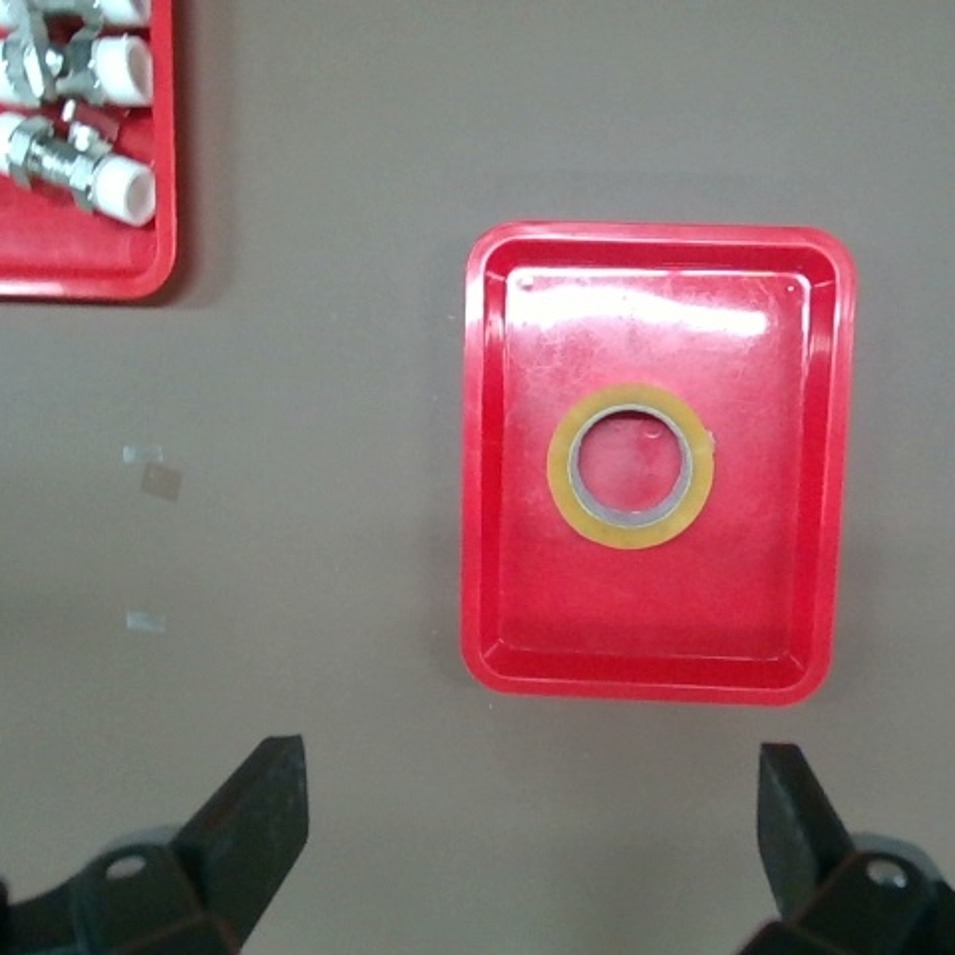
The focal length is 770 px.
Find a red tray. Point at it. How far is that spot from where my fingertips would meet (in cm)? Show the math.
Where the fingertips would meet: at (539, 760), depth ≈ 16.4 cm
Red tray: at (729, 319), depth ≈ 54.8 cm
Ahead = object depth - fingertip depth = 54.8 - 16.4 = 38.4 cm
Right of the fingertips ≈ 11.0 cm
Down from the fingertips ≈ -17.5 cm
Straight-line distance = sqrt(ahead^2 + right^2 + down^2) = sqrt(38.4^2 + 11.0^2 + (-17.5)^2) = 43.6 cm
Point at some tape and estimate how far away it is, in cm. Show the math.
Position in the image: (605, 526)
Opposite edges: (548, 466), (713, 466)
Apparent size = 713 - 548 = 165 px
True size ≈ 11.6 cm
Distance = focal length * true size / apparent size = 770 * 11.6 / 165 = 54.1 cm
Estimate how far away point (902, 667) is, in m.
0.570
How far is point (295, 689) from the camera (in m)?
0.595
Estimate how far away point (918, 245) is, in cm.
53.6
